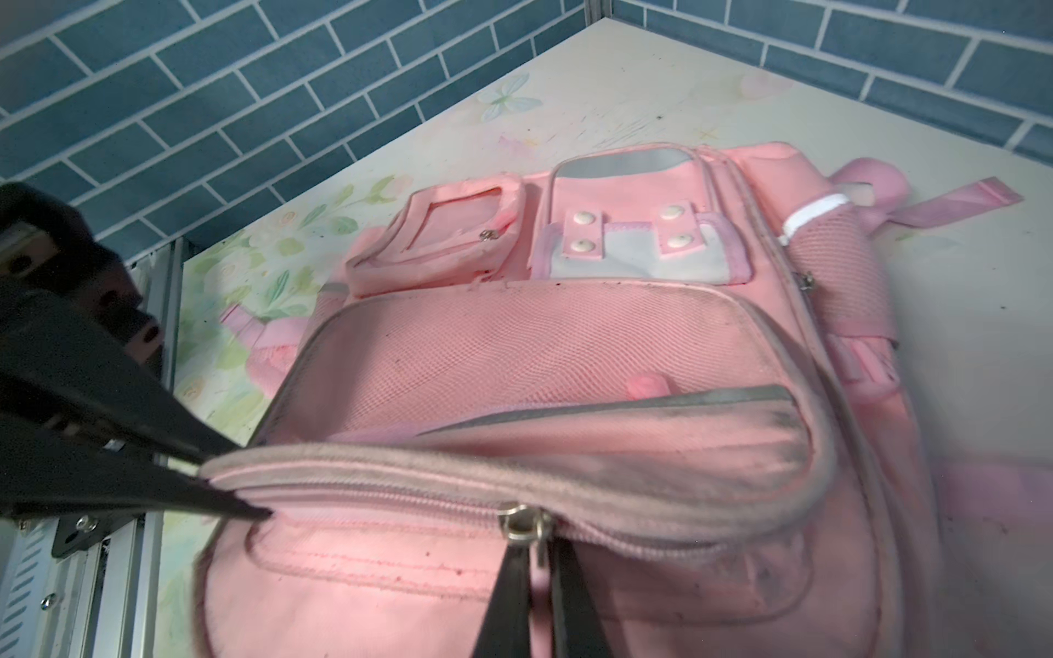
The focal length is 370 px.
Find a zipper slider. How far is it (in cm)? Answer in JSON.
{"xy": [528, 524], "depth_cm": 8.7}
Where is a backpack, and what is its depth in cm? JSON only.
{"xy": [590, 389], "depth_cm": 14.3}
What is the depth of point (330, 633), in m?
0.105
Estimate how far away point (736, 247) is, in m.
0.209
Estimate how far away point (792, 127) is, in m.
0.361
